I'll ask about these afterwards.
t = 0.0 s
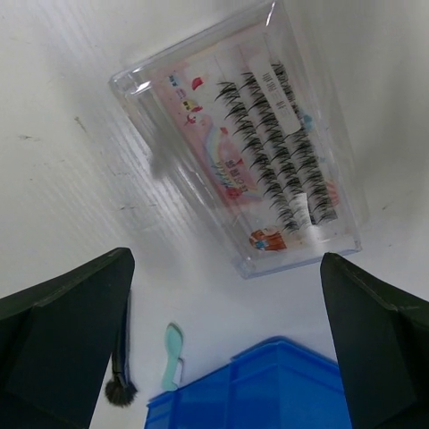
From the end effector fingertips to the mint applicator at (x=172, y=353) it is 0.155 m.
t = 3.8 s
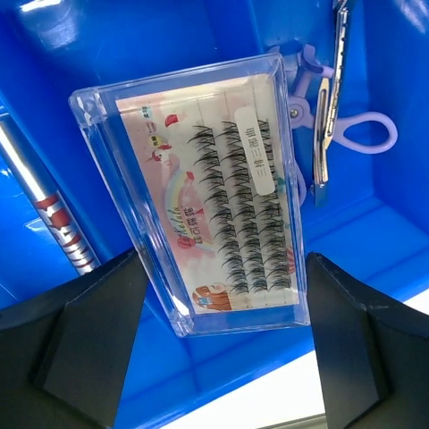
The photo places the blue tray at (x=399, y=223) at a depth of 0.231 m.
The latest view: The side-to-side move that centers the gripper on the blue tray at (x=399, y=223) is 0.111 m to the right.
